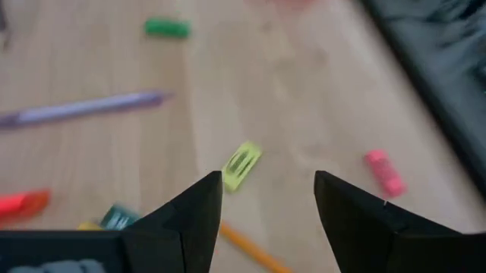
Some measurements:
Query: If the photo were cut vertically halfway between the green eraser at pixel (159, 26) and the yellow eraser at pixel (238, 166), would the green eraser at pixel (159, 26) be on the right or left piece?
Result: left
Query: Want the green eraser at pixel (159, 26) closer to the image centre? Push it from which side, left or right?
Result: left
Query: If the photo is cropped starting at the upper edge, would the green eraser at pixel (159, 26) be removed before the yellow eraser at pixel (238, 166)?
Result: yes
